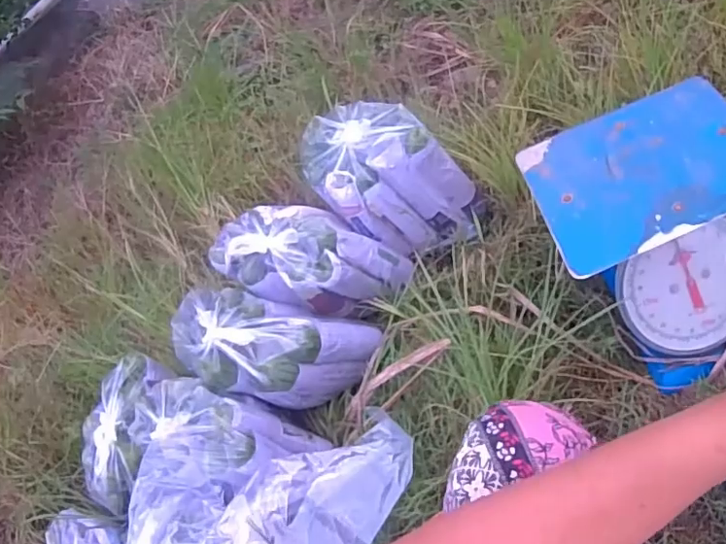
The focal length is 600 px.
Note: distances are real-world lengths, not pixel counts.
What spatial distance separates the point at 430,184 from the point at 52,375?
95.0 centimetres

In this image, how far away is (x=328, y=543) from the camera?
27.33 inches

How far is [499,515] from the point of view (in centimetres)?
29.9

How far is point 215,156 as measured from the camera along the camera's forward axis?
1.441 meters

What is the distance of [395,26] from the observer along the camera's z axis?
1658mm

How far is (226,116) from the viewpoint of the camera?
62.05 inches

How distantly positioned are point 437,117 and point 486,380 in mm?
703

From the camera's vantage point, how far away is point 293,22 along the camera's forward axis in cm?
191.4

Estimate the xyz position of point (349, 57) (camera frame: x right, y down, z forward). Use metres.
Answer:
(-0.049, -0.549, 1.465)

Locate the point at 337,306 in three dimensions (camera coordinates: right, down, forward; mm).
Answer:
(-45, 59, 1042)

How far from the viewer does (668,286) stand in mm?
725

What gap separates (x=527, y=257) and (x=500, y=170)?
0.160 m

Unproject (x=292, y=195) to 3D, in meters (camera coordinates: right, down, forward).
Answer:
(-0.157, -0.169, 1.315)

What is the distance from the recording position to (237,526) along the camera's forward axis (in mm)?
683

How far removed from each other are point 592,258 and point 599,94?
16.77 inches

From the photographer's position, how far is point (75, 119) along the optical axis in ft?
7.934

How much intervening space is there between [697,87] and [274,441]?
2.613ft
